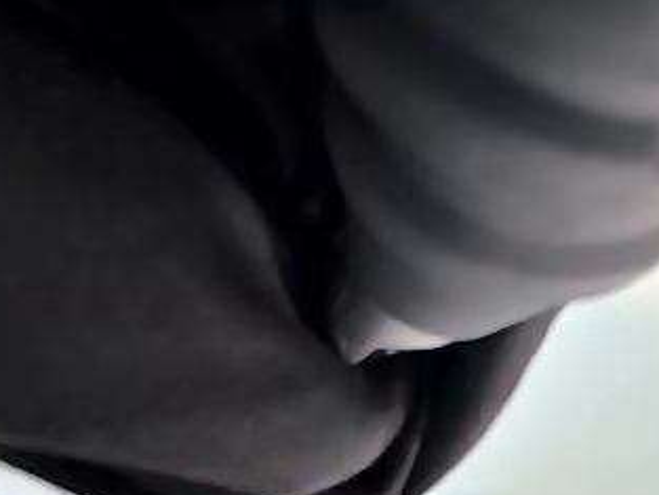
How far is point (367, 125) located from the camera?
77 millimetres

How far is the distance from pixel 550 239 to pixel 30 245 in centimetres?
6.3

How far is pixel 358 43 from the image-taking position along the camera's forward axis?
7.1cm

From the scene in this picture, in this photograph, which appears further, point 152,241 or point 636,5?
point 152,241

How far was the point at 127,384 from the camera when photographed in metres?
0.08

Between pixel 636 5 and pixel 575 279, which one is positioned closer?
pixel 636 5

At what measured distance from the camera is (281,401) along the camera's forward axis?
0.10m

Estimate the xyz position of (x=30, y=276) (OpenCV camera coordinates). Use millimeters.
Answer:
(-36, 4, 75)

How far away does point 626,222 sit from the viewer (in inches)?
3.03

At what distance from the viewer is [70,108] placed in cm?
8.3

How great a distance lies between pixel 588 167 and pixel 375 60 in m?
0.03

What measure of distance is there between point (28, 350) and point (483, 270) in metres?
0.06

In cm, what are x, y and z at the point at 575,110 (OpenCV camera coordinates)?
(2.4, -1.4, 6.6)

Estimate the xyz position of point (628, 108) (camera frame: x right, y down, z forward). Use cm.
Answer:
(2.9, -1.4, 6.5)

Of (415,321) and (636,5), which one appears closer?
(636,5)

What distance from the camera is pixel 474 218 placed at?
0.08 meters

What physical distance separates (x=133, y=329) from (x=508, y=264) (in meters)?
0.05

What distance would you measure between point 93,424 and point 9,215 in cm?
2.9

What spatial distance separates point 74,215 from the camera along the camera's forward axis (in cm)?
7.9

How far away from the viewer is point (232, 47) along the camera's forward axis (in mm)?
91
